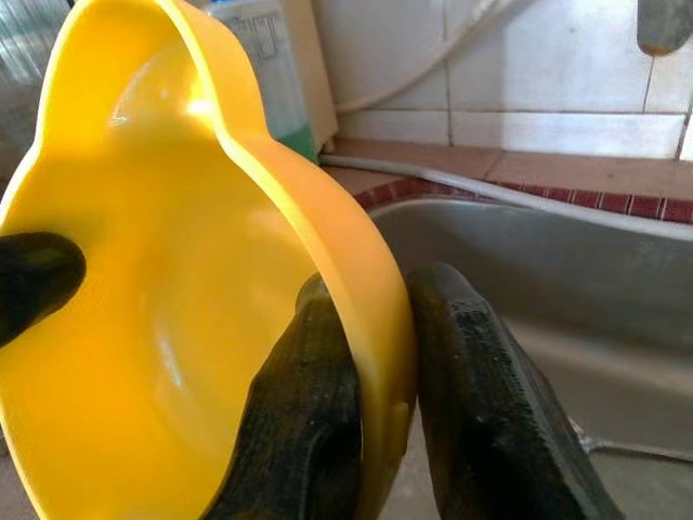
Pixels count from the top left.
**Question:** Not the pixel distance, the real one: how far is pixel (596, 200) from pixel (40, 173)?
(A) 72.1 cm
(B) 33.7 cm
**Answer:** B

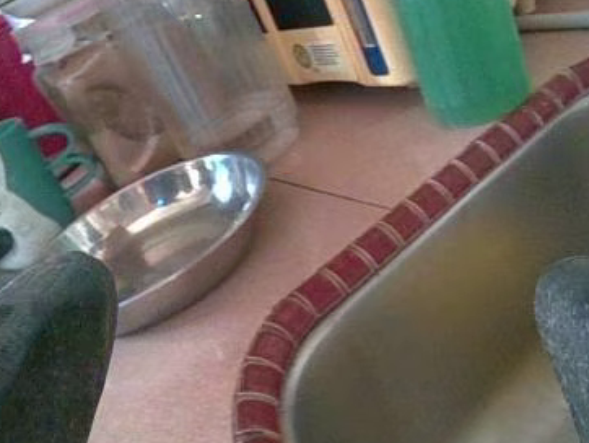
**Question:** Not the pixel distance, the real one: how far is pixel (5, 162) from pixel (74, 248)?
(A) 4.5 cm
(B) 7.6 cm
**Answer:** B

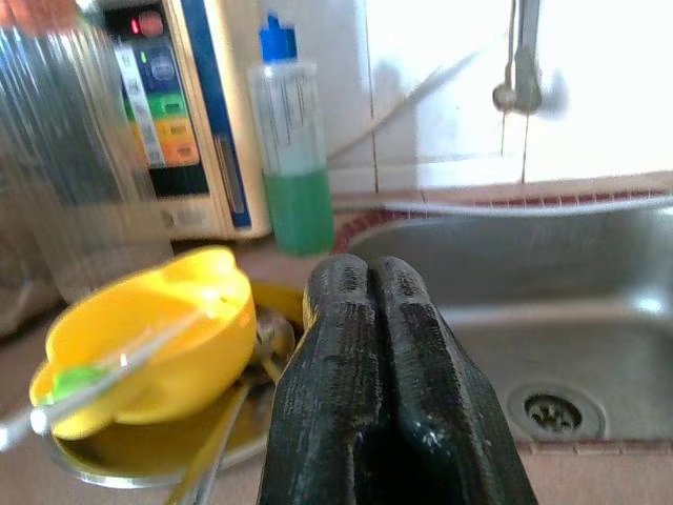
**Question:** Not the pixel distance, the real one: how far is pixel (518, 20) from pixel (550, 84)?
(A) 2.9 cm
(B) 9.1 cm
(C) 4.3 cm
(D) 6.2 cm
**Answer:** B

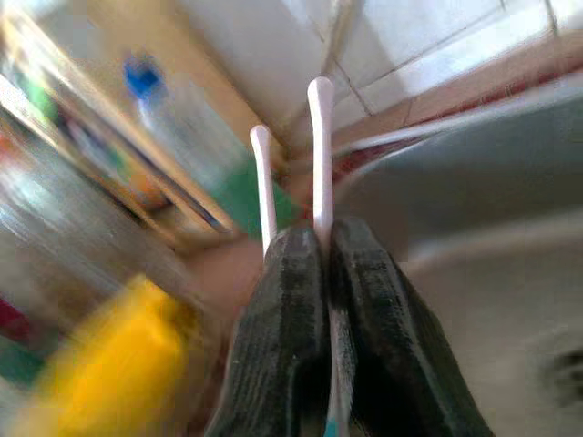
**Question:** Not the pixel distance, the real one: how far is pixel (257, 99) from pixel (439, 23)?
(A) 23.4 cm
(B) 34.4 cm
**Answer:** A

